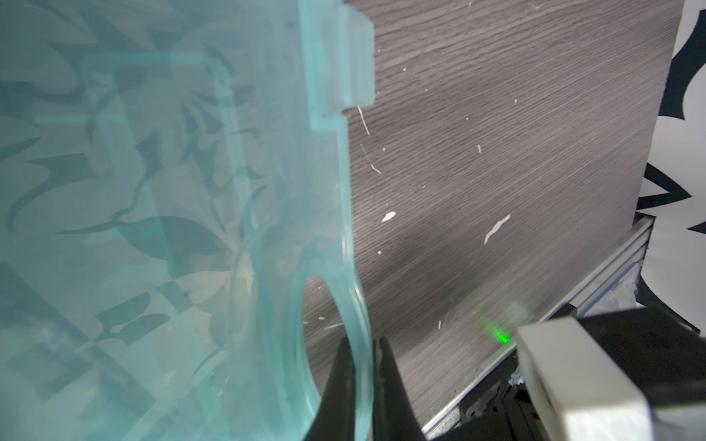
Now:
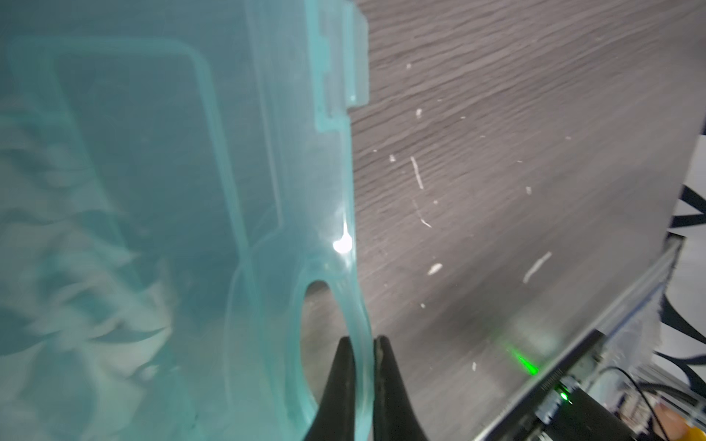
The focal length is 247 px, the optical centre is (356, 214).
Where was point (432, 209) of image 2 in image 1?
[381, 156]
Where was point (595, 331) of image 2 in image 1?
[567, 305]
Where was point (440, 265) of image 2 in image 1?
[394, 213]
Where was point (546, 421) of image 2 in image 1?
[518, 389]
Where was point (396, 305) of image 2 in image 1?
[352, 248]
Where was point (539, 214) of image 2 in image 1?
[493, 175]
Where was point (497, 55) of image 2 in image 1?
[433, 13]
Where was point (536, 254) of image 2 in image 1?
[494, 216]
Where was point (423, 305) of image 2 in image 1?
[379, 252]
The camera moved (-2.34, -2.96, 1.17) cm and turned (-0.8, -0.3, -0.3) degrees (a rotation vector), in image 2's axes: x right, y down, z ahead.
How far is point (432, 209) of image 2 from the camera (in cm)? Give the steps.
In image 1: (381, 156)
Lens distortion: small
With the camera's turn undone = (381, 156) rotated by (0.8, 0.3, 0.3) degrees = (383, 152)
Disparity in y = 152 - 209 = -57 px
Pixels from centre = 152 - 214 = -62 px
Depth = (focal length · move down - pixels from centre · move ahead) / disparity = (247 · (-2.96) - (-62) · 1.17) / (-57) = (-731.12 - (-72.54)) / (-57) = -658.58 / (-57) = 11.6 cm
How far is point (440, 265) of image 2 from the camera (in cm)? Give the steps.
In image 1: (394, 213)
Lens distortion: small
With the camera's turn undone = (394, 213) rotated by (0.8, 0.3, 0.3) degrees = (395, 210)
Disparity in y = 210 - 265 = -55 px
Pixels from centre = 210 - 214 = -4 px
Depth = (focal length · move down - pixels from centre · move ahead) / disparity = (247 · (-2.96) - (-4) · 1.17) / (-55) = (-731.12 - (-4.68)) / (-55) = -726.44 / (-55) = 13.2 cm
